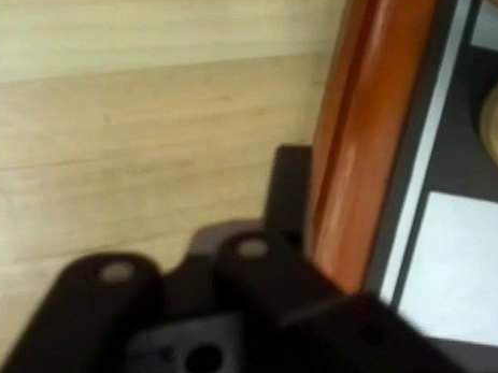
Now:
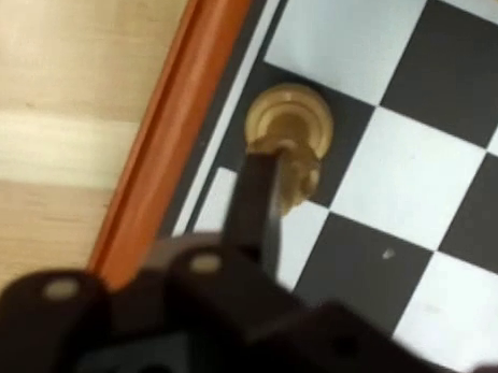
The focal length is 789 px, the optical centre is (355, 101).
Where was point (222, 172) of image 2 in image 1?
out of view
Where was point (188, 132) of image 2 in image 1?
out of view
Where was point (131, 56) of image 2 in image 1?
hidden
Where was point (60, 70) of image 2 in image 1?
out of view
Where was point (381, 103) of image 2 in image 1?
out of view
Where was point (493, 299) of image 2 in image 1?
out of view
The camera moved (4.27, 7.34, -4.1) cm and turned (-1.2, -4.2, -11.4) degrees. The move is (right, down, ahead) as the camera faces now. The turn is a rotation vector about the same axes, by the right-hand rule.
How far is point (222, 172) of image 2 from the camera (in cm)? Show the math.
Same point in image 1: out of view, so can't triangulate
Estimated depth: about 26.7 cm
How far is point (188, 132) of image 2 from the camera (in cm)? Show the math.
Same point in image 1: out of view, so can't triangulate
Estimated depth: about 26.6 cm
